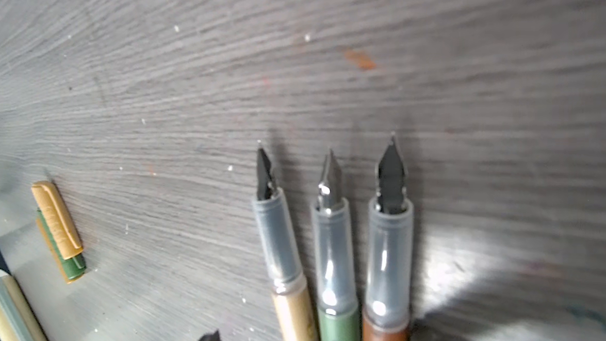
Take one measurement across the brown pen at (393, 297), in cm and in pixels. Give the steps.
True size ≈ 1.1 cm
Edge pixels: (365, 296), (409, 299)
Size in pixels = √((409 - 365)² + (299 - 296)²) = 44 px
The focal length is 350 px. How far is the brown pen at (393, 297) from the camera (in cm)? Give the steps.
Distance = focal length · true size / size in pixels = 350 · 1.1 / 44 = 8.8 cm
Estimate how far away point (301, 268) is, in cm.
10.9
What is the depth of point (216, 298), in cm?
15.9
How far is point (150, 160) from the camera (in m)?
0.154
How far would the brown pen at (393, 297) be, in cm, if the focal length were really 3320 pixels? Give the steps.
Distance = focal length · true size / size in pixels = 3320 · 1.1 / 44 = 83.0 cm
